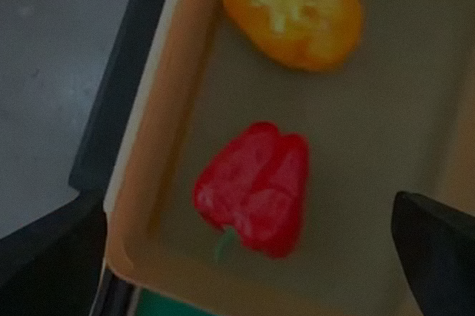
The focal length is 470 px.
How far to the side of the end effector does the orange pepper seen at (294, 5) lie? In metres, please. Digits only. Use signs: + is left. -0.037
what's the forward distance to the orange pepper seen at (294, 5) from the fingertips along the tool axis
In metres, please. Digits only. 0.174
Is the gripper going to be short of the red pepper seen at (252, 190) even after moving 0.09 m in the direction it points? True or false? True.
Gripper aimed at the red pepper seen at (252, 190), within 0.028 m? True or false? False.
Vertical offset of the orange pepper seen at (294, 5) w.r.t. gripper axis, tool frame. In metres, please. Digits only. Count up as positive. +0.033
